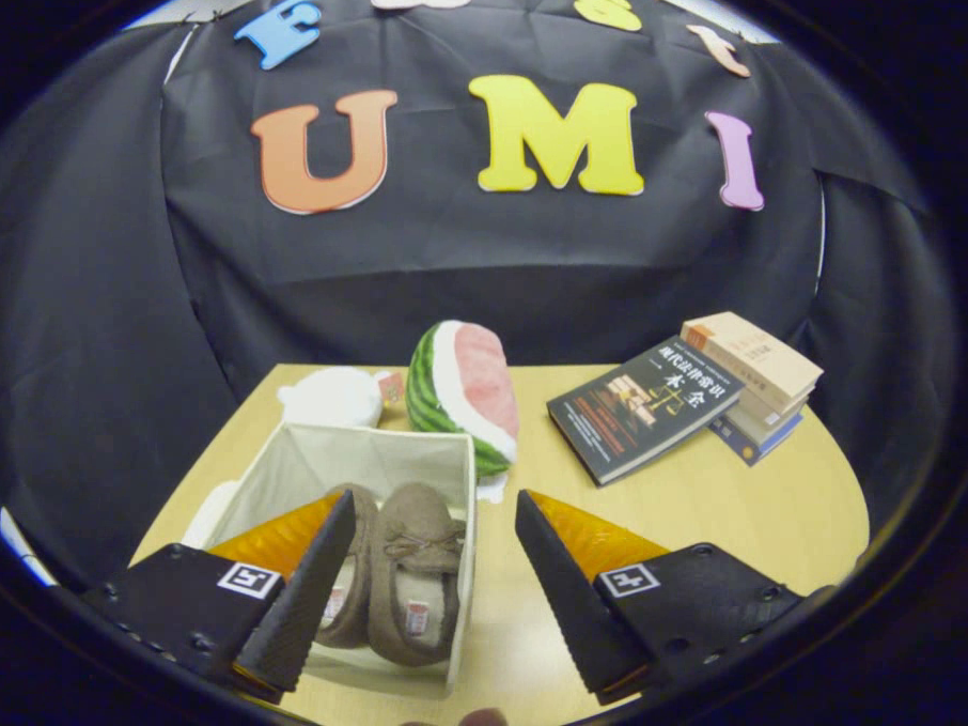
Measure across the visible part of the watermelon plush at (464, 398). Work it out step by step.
True span: about 13.7 cm
Edges: (408, 409), (513, 390)
Span in the image = sqrt((513 - 408)^2 + (409 - 390)^2) = 107 px
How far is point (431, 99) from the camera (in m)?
0.522
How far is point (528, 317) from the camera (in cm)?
73.0
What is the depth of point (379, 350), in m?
0.790
